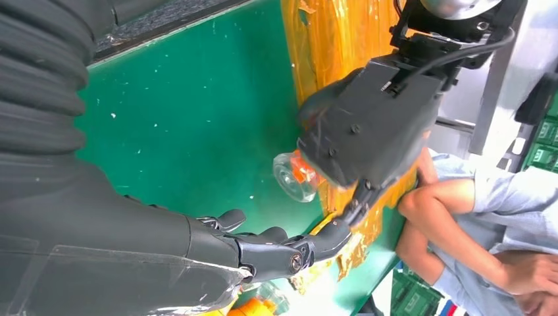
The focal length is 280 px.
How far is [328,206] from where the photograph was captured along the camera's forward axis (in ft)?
1.51

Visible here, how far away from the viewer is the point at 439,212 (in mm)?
636

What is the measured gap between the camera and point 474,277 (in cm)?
64.8

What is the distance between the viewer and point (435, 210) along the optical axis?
25.08 inches

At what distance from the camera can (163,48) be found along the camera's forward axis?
8.60 inches

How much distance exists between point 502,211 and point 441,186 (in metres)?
0.13

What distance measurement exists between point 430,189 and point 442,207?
46mm

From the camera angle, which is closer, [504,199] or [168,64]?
[168,64]

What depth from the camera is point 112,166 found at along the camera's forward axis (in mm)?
222

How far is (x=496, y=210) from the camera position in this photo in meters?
0.62

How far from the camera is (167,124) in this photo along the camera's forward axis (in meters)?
0.24

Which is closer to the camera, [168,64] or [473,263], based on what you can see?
[168,64]

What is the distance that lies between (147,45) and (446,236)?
679 mm

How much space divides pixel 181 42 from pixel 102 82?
6.6 centimetres

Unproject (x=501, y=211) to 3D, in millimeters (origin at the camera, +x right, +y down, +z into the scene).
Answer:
(496, 111, 620)

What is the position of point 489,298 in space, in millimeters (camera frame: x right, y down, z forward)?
(480, 310, 634)

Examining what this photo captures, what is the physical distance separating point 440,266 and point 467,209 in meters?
0.17

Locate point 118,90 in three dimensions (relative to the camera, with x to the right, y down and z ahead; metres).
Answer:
(-0.117, -0.052, 0.207)

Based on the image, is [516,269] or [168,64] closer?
[168,64]

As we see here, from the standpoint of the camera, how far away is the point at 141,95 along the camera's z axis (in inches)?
8.62
